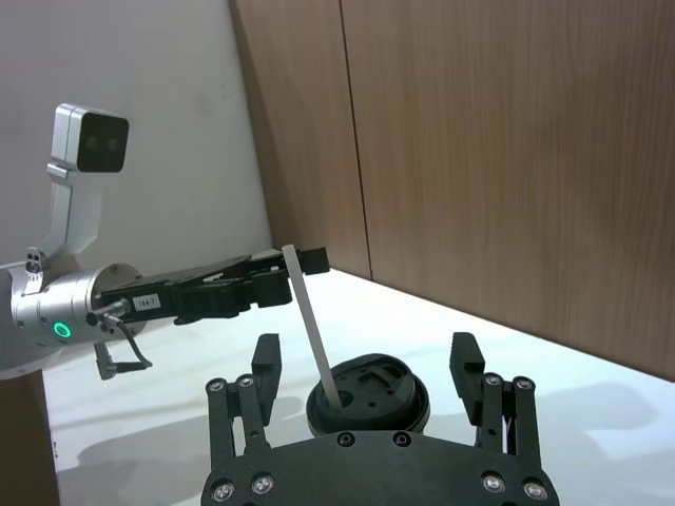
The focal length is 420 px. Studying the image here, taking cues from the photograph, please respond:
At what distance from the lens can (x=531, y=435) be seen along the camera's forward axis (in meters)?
0.132

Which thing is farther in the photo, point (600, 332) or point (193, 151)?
point (193, 151)

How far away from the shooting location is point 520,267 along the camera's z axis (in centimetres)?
51.1

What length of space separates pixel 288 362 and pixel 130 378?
0.735 feet

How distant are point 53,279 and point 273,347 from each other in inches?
9.45

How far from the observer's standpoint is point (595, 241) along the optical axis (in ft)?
1.412

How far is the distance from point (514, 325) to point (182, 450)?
42.4cm

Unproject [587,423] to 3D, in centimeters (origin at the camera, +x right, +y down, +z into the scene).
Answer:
(22.8, 15.6, 37.6)

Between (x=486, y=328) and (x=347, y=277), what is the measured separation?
0.997 ft

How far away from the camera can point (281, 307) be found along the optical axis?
70.8 cm

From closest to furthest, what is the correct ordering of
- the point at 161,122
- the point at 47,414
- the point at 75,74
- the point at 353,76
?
the point at 47,414 < the point at 353,76 < the point at 75,74 < the point at 161,122

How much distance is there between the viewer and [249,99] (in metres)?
0.916

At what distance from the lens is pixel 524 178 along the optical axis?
0.470 metres

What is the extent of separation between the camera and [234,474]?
11.3cm

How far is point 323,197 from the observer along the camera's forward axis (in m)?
0.810

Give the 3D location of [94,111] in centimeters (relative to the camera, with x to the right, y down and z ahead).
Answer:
(-16.8, -9.7, 28.1)

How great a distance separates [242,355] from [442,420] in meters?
0.296

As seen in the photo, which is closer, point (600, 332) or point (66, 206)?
point (66, 206)

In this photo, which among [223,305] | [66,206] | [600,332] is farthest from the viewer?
[600,332]

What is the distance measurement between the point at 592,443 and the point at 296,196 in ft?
2.223

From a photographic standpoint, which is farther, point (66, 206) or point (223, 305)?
point (66, 206)

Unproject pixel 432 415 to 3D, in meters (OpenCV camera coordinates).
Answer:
(0.093, 0.162, 0.410)

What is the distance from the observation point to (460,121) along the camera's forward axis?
1.691 feet
